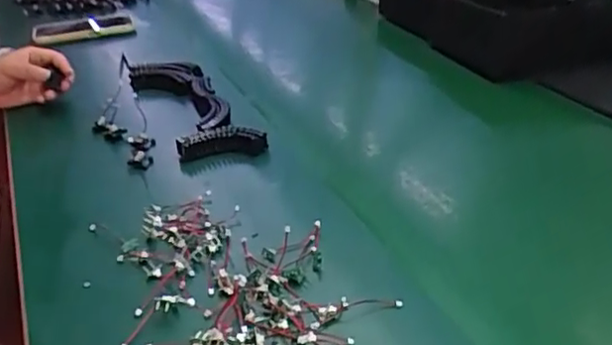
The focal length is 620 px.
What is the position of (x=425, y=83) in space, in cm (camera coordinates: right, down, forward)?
(24.4, -18.1, 127.3)

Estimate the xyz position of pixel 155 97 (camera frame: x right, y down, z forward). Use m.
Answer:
(-0.216, -0.108, 0.895)

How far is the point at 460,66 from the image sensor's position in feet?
3.919

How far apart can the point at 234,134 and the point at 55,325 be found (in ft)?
1.010

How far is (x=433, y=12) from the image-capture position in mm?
1151

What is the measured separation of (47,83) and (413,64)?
728 mm

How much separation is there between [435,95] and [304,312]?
0.891 metres

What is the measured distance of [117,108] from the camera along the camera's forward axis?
794 mm

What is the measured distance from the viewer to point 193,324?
0.477m

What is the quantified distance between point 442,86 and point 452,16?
0.619ft

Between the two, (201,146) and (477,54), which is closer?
(201,146)

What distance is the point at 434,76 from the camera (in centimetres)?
126.0

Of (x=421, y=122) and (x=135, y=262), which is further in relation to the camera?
(x=421, y=122)

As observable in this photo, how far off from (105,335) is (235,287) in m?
0.105

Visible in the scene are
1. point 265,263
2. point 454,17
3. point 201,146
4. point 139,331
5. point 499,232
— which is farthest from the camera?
point 499,232

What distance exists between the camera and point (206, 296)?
1.662ft

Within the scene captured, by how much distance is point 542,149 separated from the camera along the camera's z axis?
1171 mm

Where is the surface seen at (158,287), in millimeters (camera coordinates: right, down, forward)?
(-122, 95, 517)

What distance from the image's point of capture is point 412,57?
1258mm

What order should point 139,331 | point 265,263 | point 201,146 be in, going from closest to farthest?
point 139,331
point 265,263
point 201,146

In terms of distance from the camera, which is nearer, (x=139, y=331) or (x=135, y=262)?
(x=139, y=331)

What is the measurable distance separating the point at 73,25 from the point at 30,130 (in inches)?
18.68

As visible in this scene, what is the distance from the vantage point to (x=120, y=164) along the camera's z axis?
0.737 metres
